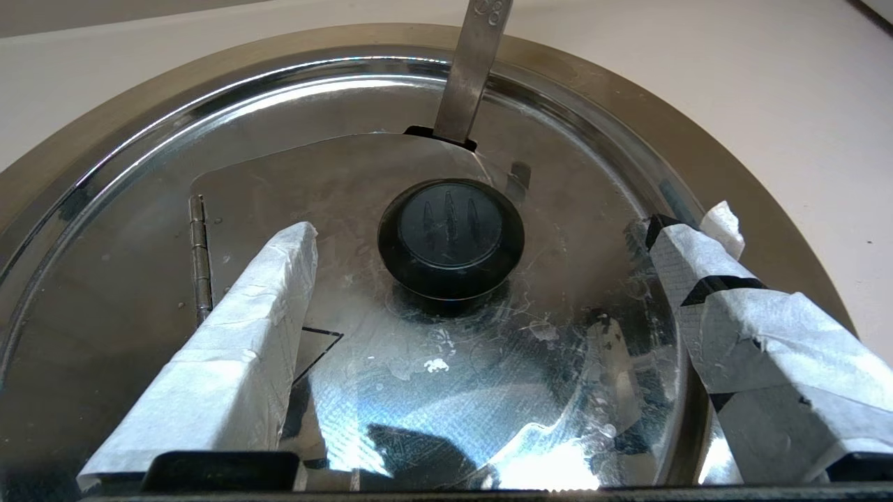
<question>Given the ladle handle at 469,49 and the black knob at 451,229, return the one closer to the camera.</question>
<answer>The black knob</answer>
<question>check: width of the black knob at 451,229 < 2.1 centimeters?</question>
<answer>No</answer>
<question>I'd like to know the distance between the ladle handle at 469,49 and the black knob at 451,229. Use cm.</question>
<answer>Approximately 6.8 centimeters</answer>
